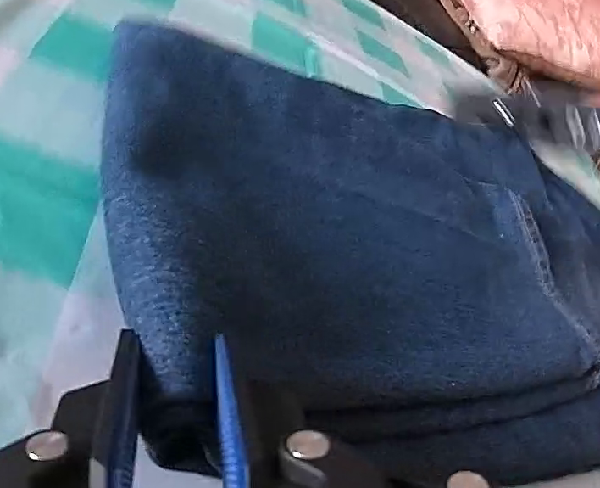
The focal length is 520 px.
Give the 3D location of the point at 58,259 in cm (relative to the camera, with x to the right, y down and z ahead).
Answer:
(-7.7, 0.5, 15.5)

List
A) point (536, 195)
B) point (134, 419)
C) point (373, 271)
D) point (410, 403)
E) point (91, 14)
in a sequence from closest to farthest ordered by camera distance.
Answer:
point (134, 419)
point (410, 403)
point (373, 271)
point (91, 14)
point (536, 195)

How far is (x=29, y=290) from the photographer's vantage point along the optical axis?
14.2 cm

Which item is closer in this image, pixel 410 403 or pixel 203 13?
pixel 410 403

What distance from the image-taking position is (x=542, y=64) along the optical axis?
88.5 cm

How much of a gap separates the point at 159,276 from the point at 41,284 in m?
0.04

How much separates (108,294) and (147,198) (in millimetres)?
35

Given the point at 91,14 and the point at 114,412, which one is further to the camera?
the point at 91,14

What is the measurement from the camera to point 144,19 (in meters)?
0.28

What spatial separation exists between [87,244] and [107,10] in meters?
0.17

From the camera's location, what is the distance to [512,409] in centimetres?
21.8

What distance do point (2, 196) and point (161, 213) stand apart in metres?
0.06

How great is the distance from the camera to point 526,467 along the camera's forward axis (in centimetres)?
20.8

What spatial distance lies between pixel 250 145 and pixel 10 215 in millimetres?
109

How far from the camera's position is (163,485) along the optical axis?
0.13 meters

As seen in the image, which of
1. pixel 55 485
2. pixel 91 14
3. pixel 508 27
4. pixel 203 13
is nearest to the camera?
pixel 55 485

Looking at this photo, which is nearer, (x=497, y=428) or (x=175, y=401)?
(x=175, y=401)

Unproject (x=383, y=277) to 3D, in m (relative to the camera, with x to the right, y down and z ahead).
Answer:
(0.036, 0.014, 0.219)

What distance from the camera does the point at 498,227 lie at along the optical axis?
0.32m

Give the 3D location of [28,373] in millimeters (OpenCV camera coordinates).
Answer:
(-73, 37, 126)

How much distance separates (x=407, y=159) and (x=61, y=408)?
249 millimetres

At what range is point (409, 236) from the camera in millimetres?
250

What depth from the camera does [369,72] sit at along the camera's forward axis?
1.353 feet
